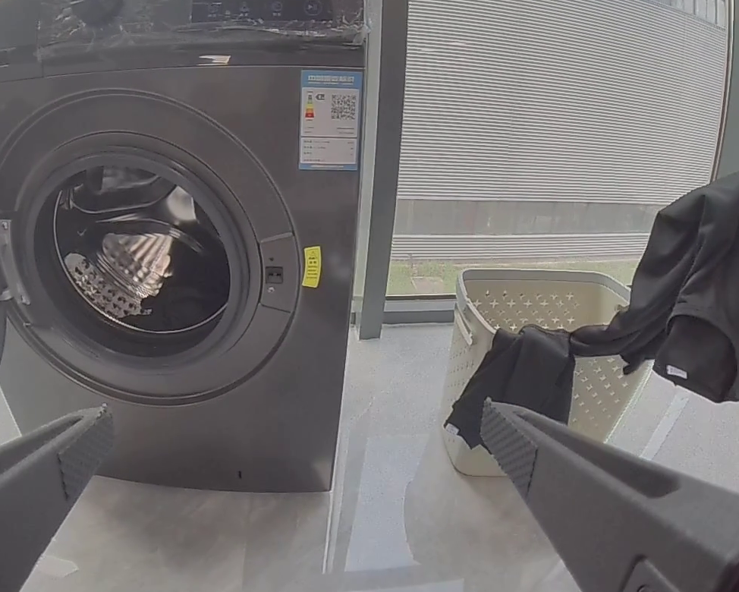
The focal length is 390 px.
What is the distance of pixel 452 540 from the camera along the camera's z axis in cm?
67.7

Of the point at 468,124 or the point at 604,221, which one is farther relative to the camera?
the point at 604,221

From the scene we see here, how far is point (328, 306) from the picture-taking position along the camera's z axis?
1.693 feet

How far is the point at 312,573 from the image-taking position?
0.59m

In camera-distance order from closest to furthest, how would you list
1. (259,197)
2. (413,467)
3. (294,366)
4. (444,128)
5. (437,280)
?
(259,197) < (294,366) < (413,467) < (444,128) < (437,280)

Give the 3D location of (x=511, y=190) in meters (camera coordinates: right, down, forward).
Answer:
(0.456, -0.316, 1.206)

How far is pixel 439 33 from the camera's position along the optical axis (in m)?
0.93

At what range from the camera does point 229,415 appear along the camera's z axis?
1.920 feet

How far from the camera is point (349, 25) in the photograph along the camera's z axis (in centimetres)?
34.5

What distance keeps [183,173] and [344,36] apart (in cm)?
23.8

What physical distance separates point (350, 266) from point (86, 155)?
0.35m

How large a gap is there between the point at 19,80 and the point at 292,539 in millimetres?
807

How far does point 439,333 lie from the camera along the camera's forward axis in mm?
1264

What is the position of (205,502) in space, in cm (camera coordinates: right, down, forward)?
(-28.4, 39.8, 66.9)

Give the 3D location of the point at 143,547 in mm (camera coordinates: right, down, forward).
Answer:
(-355, 451, 561)

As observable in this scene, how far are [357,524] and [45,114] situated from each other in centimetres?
80.3

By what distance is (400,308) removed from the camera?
1.27 meters

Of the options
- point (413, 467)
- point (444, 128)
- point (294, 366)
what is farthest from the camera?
point (444, 128)

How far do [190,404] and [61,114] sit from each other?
17.66 inches

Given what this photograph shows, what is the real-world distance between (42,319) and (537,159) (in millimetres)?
1321

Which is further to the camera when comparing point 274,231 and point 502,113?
point 502,113

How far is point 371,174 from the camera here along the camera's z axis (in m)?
0.98

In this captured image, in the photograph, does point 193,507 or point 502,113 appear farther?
point 502,113
